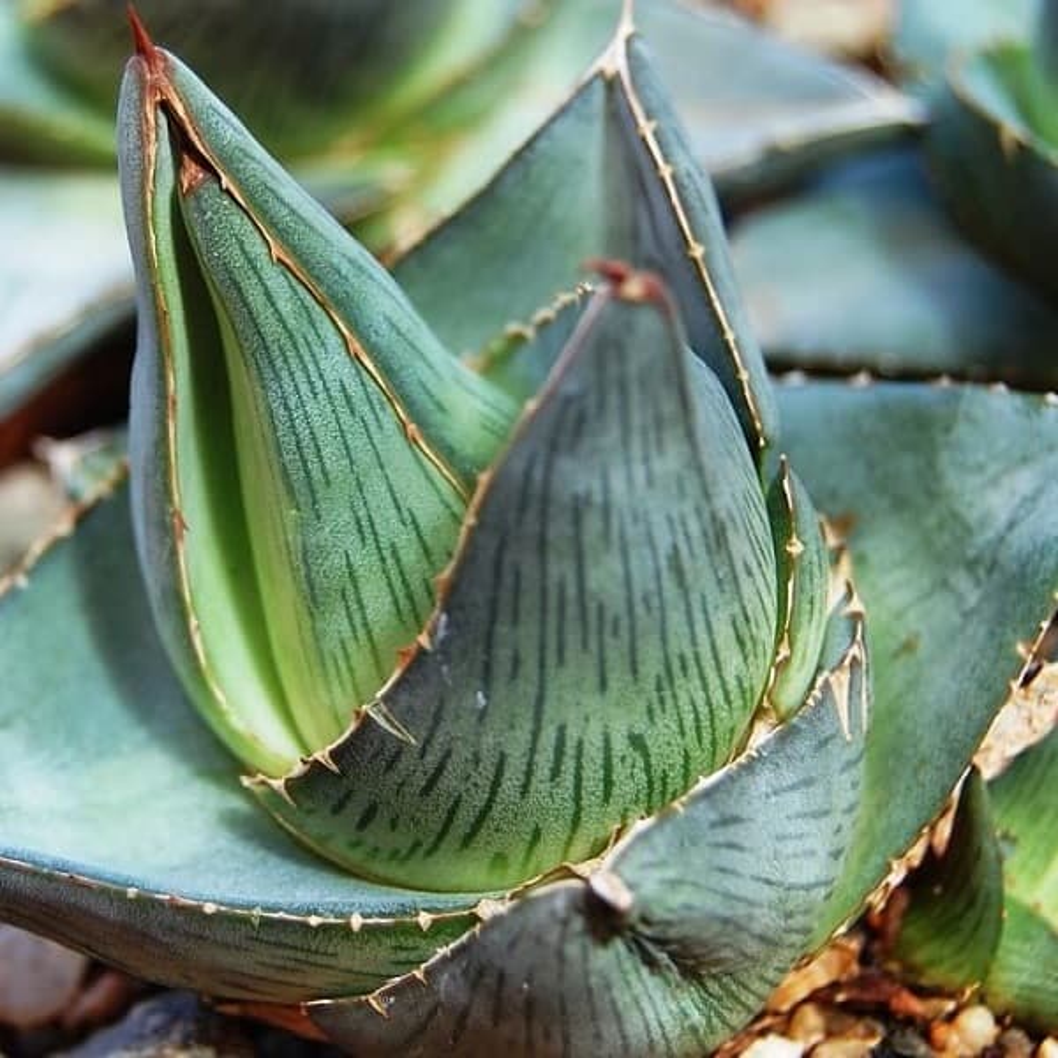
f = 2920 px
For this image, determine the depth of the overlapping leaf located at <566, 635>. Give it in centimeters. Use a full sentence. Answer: The camera sees the overlapping leaf located at <566, 635> at a depth of 32.6 cm.
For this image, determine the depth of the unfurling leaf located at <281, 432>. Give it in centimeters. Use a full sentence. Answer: The camera sees the unfurling leaf located at <281, 432> at a depth of 34.5 cm.
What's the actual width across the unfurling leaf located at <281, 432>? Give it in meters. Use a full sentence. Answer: The span of the unfurling leaf located at <281, 432> from edge to edge is 0.045 m.
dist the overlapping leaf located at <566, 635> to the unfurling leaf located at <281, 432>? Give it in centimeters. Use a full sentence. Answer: The direct distance between the overlapping leaf located at <566, 635> and the unfurling leaf located at <281, 432> works out to 4.5 cm.
